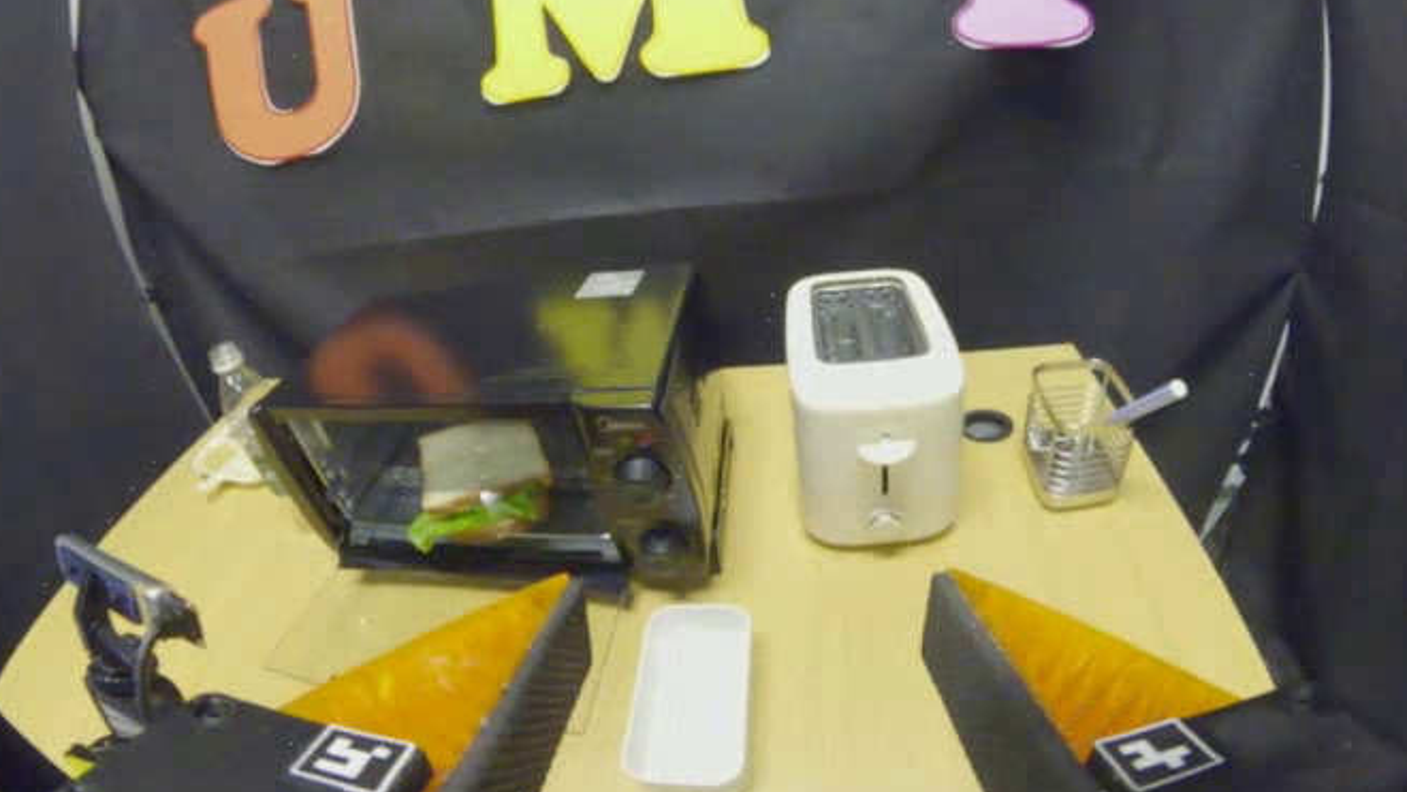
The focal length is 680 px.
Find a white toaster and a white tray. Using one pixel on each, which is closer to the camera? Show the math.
White toaster: at (876, 374), depth ≈ 45.9 cm
White tray: at (686, 726), depth ≈ 36.3 cm
Comparison: 36.3 < 45.9
Answer: white tray
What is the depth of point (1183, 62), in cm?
65.1
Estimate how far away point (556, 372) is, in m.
0.451
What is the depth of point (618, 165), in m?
0.807
